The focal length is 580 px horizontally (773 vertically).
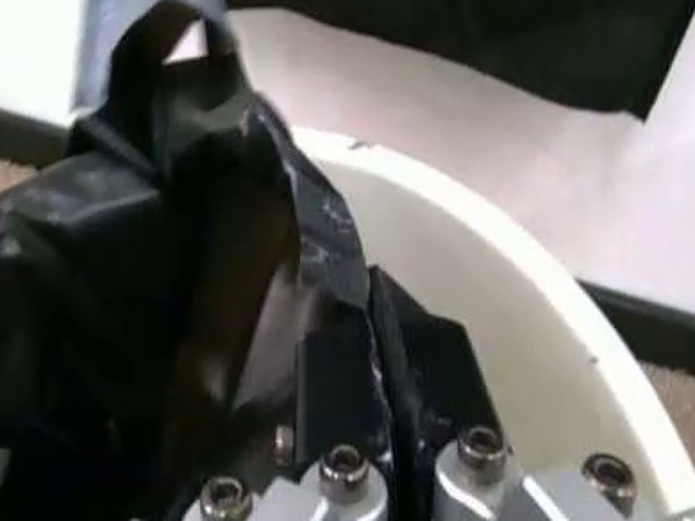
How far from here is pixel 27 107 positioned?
1.862 ft

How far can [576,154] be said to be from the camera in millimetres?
466

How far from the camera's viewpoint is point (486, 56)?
1.187 ft

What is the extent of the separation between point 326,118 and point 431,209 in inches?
11.37

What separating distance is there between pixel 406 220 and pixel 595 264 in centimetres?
34.6

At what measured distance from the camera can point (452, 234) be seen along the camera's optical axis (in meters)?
0.223

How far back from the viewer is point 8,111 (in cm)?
57.6

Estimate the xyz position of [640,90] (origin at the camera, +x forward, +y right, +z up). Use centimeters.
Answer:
(34.7, 16.6, 7.3)

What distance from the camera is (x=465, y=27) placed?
35.7cm

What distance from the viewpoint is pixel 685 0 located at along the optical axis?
1.036 feet

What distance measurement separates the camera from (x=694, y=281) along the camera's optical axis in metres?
0.509

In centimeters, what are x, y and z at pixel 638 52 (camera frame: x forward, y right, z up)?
(33.4, 15.9, 8.5)

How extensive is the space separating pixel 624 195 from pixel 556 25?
0.594 feet

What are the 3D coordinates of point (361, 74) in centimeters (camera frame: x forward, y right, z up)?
(46.9, 1.0, 11.0)

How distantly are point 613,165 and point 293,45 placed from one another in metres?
0.258

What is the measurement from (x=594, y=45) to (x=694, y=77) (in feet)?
0.416

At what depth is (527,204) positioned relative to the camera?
0.499 metres
